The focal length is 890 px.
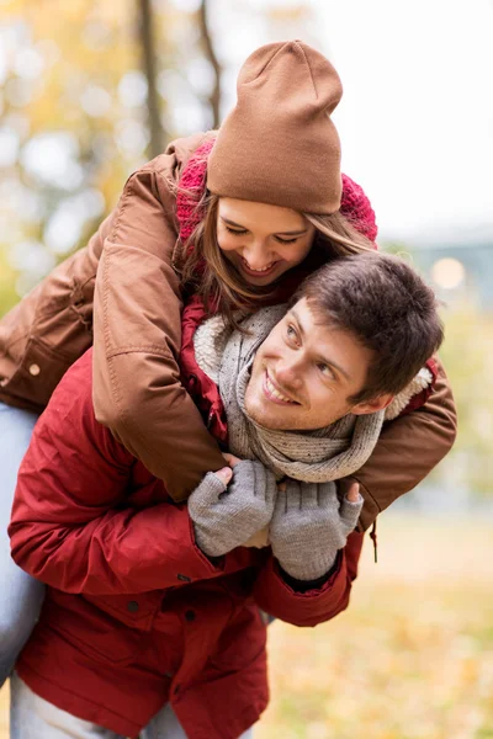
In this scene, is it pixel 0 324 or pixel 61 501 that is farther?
pixel 0 324

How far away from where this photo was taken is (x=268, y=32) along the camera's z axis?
8.29 m

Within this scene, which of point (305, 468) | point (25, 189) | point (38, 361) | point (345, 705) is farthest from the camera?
point (25, 189)

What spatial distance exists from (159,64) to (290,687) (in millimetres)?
3994

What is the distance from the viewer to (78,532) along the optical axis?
2.37 meters

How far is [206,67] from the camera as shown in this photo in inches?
224

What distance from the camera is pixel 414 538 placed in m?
10.2

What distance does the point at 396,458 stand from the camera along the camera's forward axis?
253cm

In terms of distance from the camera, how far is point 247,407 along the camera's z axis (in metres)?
2.19

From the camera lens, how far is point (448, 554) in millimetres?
8961

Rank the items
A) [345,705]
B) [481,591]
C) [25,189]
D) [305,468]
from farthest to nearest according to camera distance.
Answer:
[25,189], [481,591], [345,705], [305,468]

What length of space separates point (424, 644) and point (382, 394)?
12.8ft

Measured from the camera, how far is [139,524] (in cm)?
236

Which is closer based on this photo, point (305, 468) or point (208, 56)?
point (305, 468)

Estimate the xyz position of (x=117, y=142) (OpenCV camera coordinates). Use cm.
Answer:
(-136, -240, 939)

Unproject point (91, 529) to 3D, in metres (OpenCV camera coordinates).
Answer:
(-0.41, 0.43, 2.37)

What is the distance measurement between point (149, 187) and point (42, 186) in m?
9.72

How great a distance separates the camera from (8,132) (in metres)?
10.6

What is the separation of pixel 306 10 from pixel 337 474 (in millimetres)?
7488

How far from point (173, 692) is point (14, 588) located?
565 millimetres

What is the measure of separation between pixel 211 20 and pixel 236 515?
174 inches

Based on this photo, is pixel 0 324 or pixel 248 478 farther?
pixel 0 324

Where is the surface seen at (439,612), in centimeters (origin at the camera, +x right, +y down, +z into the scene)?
(136, 172, 628)
